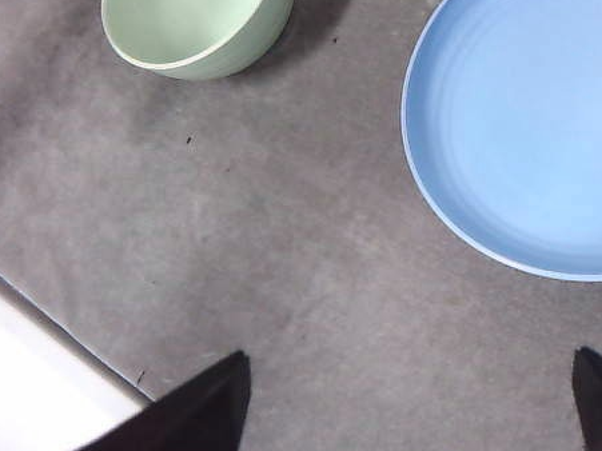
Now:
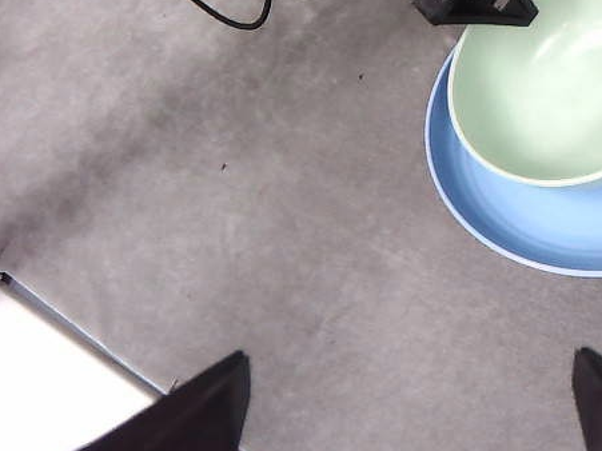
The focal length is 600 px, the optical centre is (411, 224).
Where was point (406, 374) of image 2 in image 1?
[380, 374]
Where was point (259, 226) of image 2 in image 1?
[227, 207]
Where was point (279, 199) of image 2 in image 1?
[248, 178]
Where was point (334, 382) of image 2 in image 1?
[305, 380]
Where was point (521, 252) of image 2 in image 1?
[502, 250]
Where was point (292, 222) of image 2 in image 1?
[262, 204]
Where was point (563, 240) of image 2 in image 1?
[551, 234]
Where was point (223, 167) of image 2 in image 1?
[188, 140]
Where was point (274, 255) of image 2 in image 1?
[242, 240]
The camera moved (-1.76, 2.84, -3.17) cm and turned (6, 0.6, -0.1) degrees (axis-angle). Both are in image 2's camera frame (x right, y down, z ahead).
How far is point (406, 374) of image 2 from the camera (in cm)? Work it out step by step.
Match in image 1: (380, 374)
Lens distortion: small
Corrected for the turn = (380, 374) rotated by (-6, -0.6, 0.1) degrees = (372, 443)
Shift in y = 443 - 374 = 69 px
Pixels from centre = 443 - 224 = 219 px
Depth = (focal length * move down - pixels from centre * move ahead) / shift = (600 * 2.84 - 219 * (-3.17)) / 69 = (1704 - (-694.23)) / 69 = 2398.23 / 69 = 34.8 cm
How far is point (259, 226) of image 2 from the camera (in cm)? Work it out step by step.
Match in image 1: (227, 207)
Lens distortion: small
Corrected for the turn = (227, 207) rotated by (-6, -0.6, 0.1) degrees = (220, 270)
Shift in y = 270 - 226 = 44 px
Pixels from centre = 270 - 224 = 46 px
Depth = (focal length * move down - pixels from centre * move ahead) / shift = (600 * 2.84 - 46 * (-3.17)) / 44 = (1704 - (-145.82)) / 44 = 1849.82 / 44 = 42.0 cm
